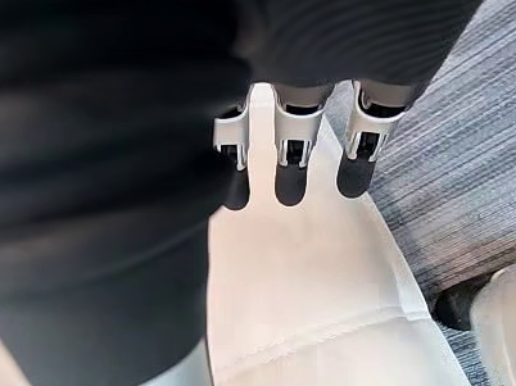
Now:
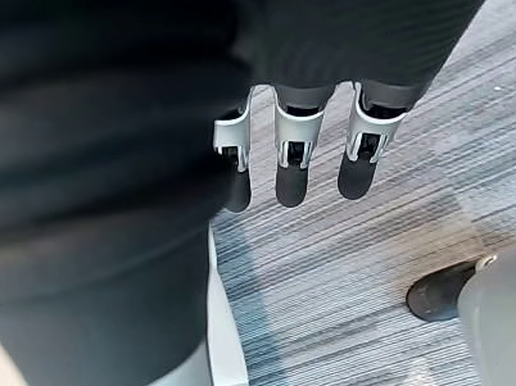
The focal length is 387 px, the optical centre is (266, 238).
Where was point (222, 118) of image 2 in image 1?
on the gripper
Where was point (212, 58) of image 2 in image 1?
on the gripper
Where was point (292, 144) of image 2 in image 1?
on the gripper
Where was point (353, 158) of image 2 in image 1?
on the gripper
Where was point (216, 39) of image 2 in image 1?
on the gripper
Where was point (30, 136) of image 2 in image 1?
on the gripper
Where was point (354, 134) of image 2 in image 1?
on the gripper
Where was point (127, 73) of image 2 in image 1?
on the gripper
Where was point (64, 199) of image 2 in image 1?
on the gripper
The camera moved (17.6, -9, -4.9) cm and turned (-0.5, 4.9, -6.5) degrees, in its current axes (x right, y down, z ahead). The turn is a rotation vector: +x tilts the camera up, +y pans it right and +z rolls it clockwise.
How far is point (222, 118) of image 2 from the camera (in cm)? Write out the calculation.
In image 1: it moves with the camera, so can't triangulate
Estimated depth ≈ 13.0 cm
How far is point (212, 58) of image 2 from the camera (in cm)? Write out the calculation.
In image 1: it moves with the camera, so can't triangulate
Estimated depth ≈ 5.6 cm
